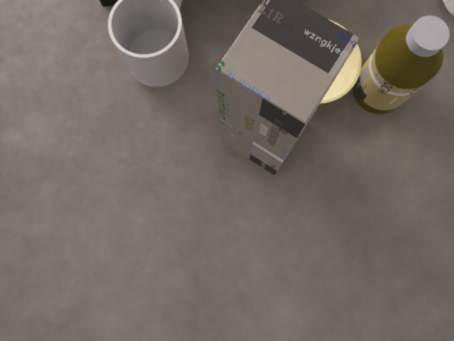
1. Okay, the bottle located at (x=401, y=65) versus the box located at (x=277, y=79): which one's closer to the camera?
box
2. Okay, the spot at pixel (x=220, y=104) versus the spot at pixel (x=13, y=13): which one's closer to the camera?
spot at pixel (x=220, y=104)
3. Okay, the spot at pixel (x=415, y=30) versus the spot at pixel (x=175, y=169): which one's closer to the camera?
spot at pixel (x=415, y=30)
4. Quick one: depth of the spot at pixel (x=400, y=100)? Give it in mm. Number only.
441
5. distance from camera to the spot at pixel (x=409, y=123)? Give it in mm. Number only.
483
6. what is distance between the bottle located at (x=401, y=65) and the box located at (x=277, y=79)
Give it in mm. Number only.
160
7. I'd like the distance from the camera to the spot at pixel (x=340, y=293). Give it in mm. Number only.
453
